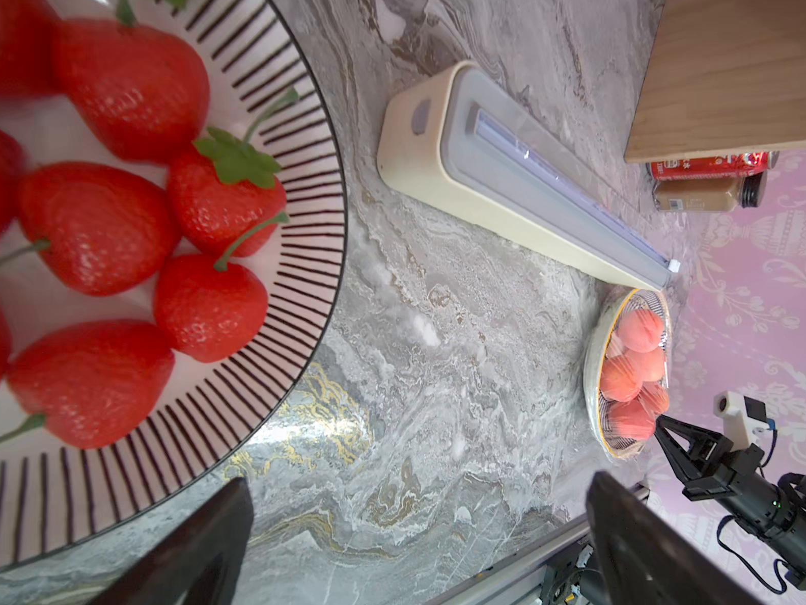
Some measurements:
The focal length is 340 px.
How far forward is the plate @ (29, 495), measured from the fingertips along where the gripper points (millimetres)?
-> 9 millimeters.
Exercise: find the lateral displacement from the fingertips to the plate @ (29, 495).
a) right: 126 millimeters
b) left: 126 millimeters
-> b)
